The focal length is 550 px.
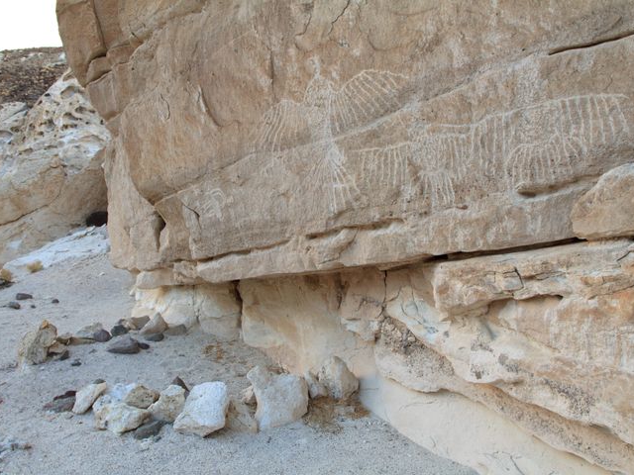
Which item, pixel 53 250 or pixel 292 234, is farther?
pixel 53 250

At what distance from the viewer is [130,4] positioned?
14.2 feet

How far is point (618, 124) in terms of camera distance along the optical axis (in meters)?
2.18

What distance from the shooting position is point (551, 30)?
2.33m

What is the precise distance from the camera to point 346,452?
304cm

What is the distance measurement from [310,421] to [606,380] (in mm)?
1752

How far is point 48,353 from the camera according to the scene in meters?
4.22

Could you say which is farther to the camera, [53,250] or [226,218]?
[53,250]

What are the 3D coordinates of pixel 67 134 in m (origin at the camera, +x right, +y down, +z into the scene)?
(-4.30, -1.79, 9.59)

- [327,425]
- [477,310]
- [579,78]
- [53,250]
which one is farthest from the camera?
[53,250]

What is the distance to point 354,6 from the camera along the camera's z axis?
116 inches

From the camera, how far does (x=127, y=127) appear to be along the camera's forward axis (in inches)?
170

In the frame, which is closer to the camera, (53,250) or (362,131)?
(362,131)

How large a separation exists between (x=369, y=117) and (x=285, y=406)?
5.73ft

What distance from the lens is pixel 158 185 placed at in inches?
167

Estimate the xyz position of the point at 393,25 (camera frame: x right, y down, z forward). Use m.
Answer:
(0.39, -1.08, 2.80)

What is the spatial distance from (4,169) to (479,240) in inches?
386

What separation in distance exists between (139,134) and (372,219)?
221 centimetres

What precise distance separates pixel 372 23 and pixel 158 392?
2526mm

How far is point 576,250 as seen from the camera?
219cm

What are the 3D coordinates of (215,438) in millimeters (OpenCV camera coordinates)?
(-562, 1116, 3069)

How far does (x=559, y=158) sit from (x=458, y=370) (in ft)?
3.74

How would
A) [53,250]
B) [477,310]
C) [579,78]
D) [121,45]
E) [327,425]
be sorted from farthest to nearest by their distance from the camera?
[53,250]
[121,45]
[327,425]
[477,310]
[579,78]
